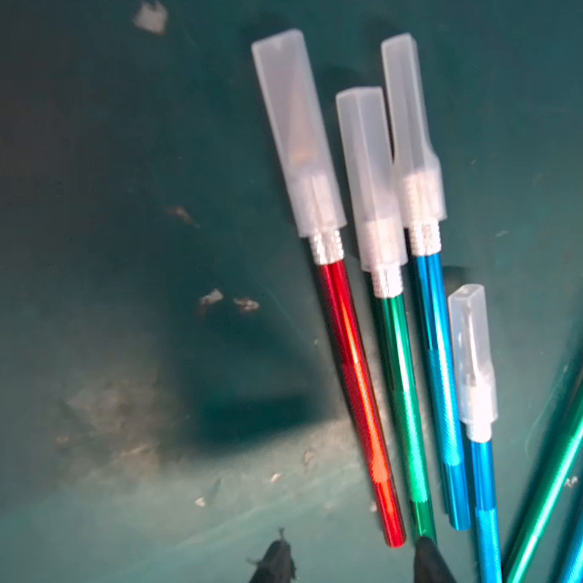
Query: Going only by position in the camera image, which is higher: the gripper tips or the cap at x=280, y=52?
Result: the cap at x=280, y=52
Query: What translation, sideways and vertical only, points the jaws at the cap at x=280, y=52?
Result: 0.017 m to the left / 0.095 m up
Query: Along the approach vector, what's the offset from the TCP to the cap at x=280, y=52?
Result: 0.046 m
